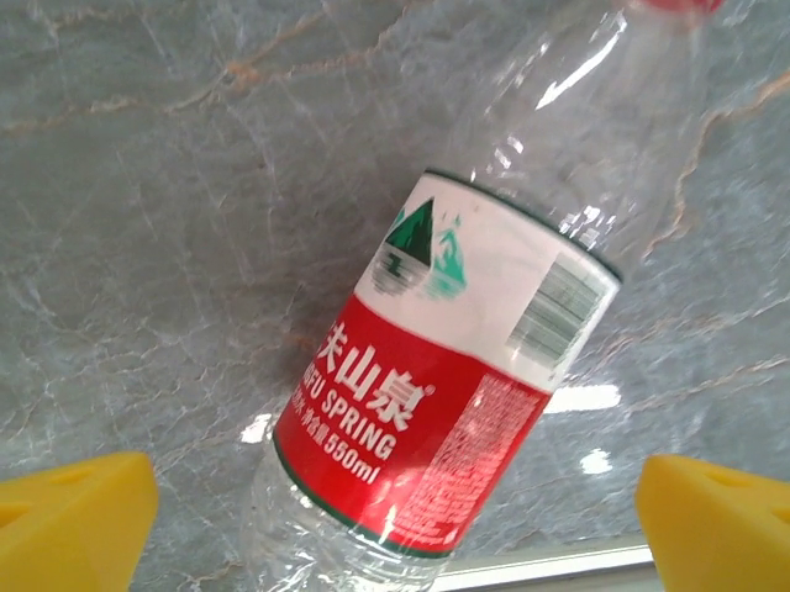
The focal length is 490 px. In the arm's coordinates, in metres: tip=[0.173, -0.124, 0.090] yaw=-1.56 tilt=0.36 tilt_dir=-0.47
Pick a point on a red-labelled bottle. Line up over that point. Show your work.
Red-labelled bottle: at (426, 421)
Going straight down, the gripper lands at: (377, 423)
Offset right in the image ≈ 0.012 m
Offset up in the image ≈ 0.000 m
Image right, in the arm's axes = (cos(yaw), sin(yaw)) = (cos(-1.56), sin(-1.56)) = (0.011, -1.000)
Image up, in the arm's axes = (-sin(yaw), cos(yaw)) = (1.000, 0.011)
Move = offset right * image right + offset up * image up = 0.012 * (0.011, -1.000) + 0.000 * (1.000, 0.011) = (0.000, -0.012) m
New position = tip + move = (0.173, -0.124) + (0.000, -0.012) = (0.173, -0.136) m
Length of the move = sqrt(0.000^2 + (-0.012)^2) = 0.012 m
Lined up already (within 0.02 m)? 0.012 < 0.02, so yes
